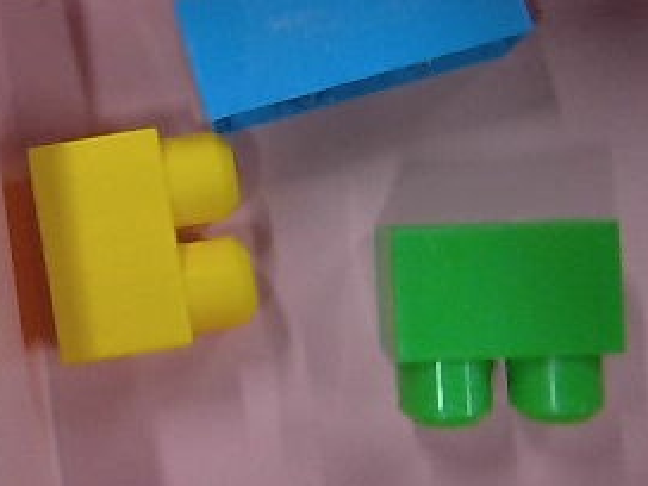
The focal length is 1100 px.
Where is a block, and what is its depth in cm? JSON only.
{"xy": [134, 291], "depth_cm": 31.1}
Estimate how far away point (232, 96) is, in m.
0.31
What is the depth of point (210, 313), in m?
0.31
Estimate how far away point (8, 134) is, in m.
0.34
